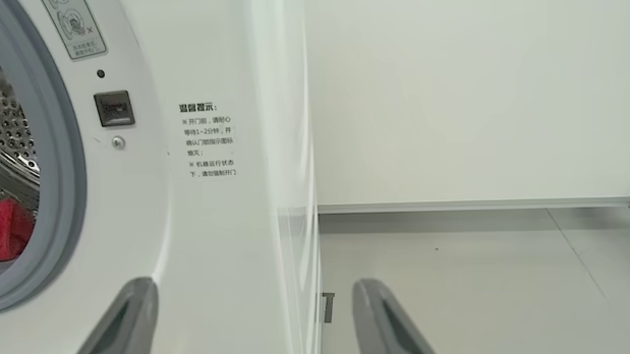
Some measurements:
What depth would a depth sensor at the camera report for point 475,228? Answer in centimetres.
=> 107.0 cm
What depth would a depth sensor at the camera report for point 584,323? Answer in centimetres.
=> 78.9 cm
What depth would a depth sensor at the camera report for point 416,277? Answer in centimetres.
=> 91.9 cm
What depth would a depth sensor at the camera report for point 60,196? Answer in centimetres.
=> 32.0 cm
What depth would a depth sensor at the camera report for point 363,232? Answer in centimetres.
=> 107.5 cm
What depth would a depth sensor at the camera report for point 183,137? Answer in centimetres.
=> 29.0 cm
